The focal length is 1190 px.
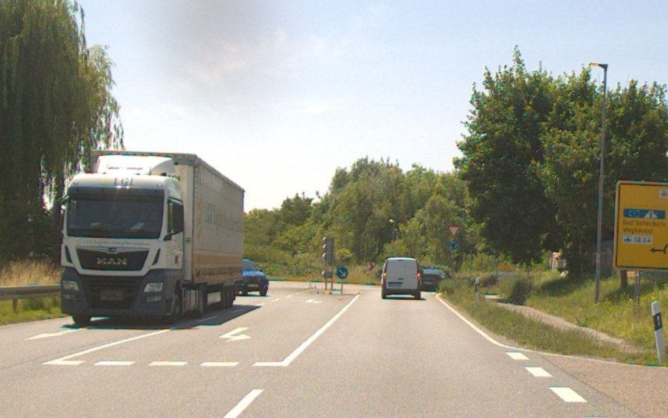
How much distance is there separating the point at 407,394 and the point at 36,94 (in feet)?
138

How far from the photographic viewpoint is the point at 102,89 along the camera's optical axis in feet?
186

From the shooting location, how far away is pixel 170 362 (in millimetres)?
17429

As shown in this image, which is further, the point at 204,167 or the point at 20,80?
the point at 20,80

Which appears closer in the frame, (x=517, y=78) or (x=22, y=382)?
(x=22, y=382)

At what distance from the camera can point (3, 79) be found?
5195 centimetres

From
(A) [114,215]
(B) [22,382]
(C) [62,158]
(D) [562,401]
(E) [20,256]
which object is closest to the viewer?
(D) [562,401]

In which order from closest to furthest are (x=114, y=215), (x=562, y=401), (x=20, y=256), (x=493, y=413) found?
(x=493, y=413) → (x=562, y=401) → (x=114, y=215) → (x=20, y=256)

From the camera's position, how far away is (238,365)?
55.9ft

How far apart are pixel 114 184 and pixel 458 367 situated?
13520mm

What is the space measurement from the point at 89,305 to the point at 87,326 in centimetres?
62

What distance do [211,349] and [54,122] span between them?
1374 inches

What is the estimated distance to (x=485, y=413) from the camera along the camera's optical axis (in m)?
11.8

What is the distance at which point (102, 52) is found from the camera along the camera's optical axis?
56443 mm

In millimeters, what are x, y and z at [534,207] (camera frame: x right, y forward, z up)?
(9283, 54865, 49)

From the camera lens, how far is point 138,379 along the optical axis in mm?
15140

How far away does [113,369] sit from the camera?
16.5 meters

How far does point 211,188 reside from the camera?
33244mm

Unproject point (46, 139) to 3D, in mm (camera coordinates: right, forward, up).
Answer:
(-12619, 53991, 2891)

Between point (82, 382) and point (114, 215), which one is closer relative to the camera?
point (82, 382)

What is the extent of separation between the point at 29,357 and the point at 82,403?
6.29 m

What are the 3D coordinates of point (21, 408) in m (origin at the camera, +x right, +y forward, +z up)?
(-3.15, 12.29, -1.93)

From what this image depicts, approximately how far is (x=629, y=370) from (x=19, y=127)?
39.6 meters
